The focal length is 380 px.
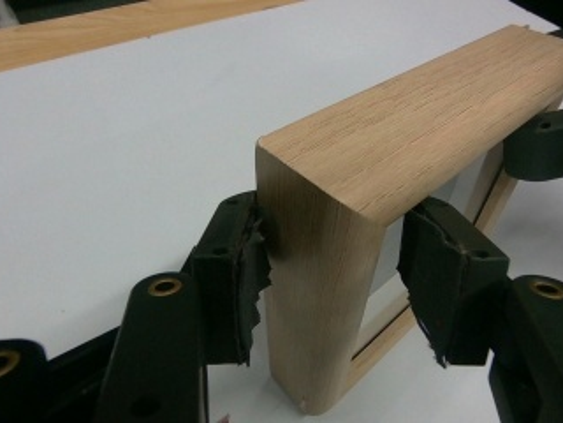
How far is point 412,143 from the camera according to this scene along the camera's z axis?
0.083 meters

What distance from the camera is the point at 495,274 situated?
0.220ft

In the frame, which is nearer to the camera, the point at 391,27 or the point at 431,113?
the point at 431,113

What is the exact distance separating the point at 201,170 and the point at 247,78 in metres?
0.099

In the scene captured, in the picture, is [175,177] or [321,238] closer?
[321,238]

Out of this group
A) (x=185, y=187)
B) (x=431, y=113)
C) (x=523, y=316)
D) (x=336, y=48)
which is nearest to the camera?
(x=523, y=316)

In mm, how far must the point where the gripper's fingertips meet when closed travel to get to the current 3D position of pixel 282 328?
35

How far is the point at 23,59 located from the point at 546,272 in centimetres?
40.0

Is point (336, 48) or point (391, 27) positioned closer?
point (336, 48)

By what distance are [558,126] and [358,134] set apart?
7.7 cm

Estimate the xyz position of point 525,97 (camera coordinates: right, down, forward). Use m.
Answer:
(0.063, -0.029, 0.096)

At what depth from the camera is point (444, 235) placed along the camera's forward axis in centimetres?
7.5

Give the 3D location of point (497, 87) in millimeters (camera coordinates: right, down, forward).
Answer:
(56, -32, 97)

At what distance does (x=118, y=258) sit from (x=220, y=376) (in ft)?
0.256

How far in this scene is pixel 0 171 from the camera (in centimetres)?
21.7

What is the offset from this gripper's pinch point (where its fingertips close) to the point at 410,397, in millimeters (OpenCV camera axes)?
(42, 76, 54)

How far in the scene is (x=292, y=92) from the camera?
0.286 metres

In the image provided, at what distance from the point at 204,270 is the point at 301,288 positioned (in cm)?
3.1

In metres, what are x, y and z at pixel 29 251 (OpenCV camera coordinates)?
(-0.124, 0.019, 0.190)

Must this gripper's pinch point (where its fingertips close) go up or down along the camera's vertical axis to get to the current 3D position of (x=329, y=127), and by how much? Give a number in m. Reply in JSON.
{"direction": "up", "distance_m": 0.026}

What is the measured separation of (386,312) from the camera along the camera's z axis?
0.468 ft

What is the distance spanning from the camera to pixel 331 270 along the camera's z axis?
0.274ft

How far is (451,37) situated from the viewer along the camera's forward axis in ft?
1.202

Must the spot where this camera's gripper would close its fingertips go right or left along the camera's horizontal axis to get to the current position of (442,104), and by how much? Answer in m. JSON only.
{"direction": "right", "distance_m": 0.025}

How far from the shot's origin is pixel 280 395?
6.38 inches

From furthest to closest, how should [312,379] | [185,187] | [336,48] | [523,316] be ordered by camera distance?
[336,48]
[185,187]
[312,379]
[523,316]

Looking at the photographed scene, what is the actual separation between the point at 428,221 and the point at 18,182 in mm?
222
